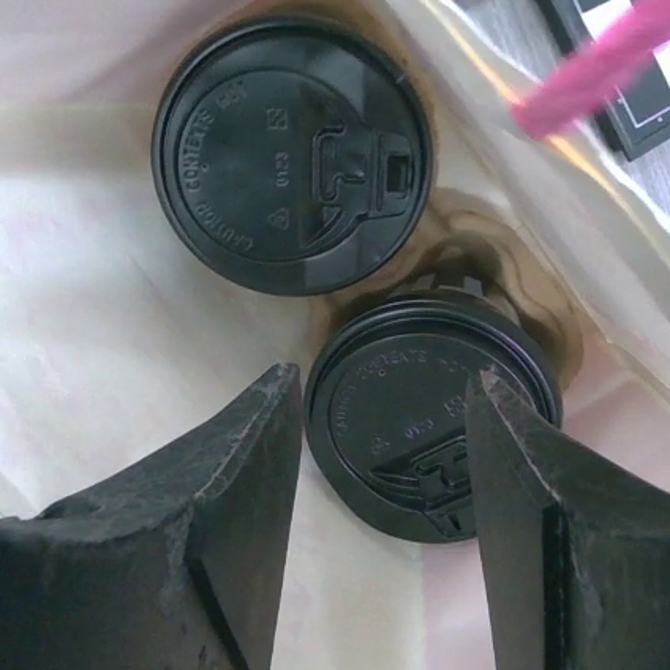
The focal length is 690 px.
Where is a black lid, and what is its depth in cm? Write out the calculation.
Location: (289, 128)
Endpoints: (154, 155), (430, 155)
Span in the image = 430 - 154 = 276 px
Physical span: about 8.3 cm
Distance from the camera = focal length * physical span / span in the image = 690 * 8.3 / 276 = 20.8 cm
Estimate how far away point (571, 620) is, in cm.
6.5
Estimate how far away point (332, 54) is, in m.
0.190
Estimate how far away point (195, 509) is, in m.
0.072
